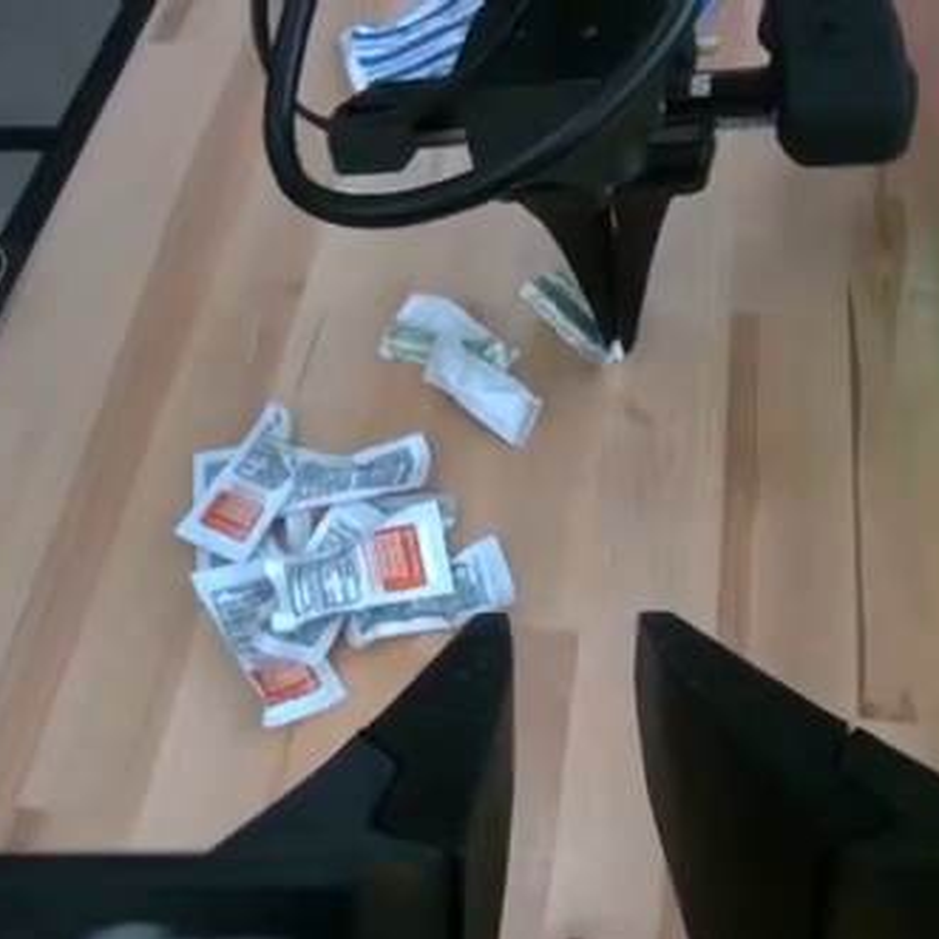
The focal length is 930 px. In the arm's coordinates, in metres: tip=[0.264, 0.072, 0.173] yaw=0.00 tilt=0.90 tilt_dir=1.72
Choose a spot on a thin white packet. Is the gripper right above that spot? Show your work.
Thin white packet: pixel (387, 568)
Where the gripper would land: (660, 884)
Offset right in the picture: about -0.083 m
Offset up in the picture: about 0.098 m
Picture right, in the arm's axes = (cos(yaw), sin(yaw)) = (cos(0.00), sin(0.00)) = (1.000, 0.000)
Picture up, in the arm's axes = (-sin(yaw), cos(yaw)) = (0.000, 1.000)
Move = offset right * picture right + offset up * picture up = -0.083 * (1.000, 0.000) + 0.098 * (0.000, 1.000) = (-0.083, 0.098) m
New position = tip + move = (0.264, 0.072) + (-0.083, 0.098) = (0.181, 0.170) m
Distance to move = sqrt((-0.083)^2 + 0.098^2) = 0.128 m
Lined up (within 0.02 m)? 0.128 >= 0.02, so no
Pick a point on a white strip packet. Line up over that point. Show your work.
White strip packet: pixel (242, 500)
Where the gripper would land: (660, 884)
Offset right in the picture: about -0.140 m
Offset up in the picture: about 0.132 m
Picture right, in the arm's axes = (cos(yaw), sin(yaw)) = (cos(0.00), sin(0.00)) = (1.000, 0.000)
Picture up, in the arm's axes = (-sin(yaw), cos(yaw)) = (0.000, 1.000)
Move = offset right * picture right + offset up * picture up = -0.140 * (1.000, 0.000) + 0.132 * (0.000, 1.000) = (-0.140, 0.132) m
New position = tip + move = (0.264, 0.072) + (-0.140, 0.132) = (0.124, 0.204) m
Distance to move = sqrt((-0.140)^2 + 0.132^2) = 0.192 m
Lined up before moving (within 0.02 m)? 0.192 >= 0.02, so no
